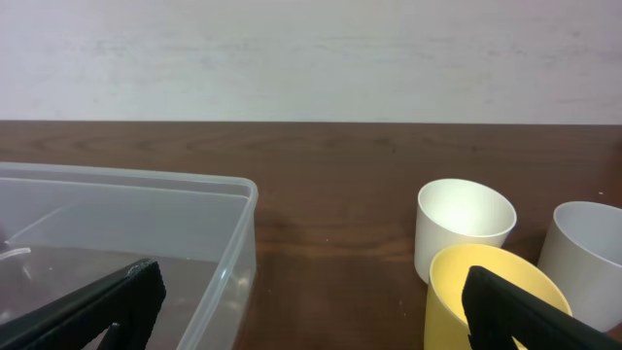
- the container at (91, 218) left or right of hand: left
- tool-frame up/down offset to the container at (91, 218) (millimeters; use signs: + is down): 98
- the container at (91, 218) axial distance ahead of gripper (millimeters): 191
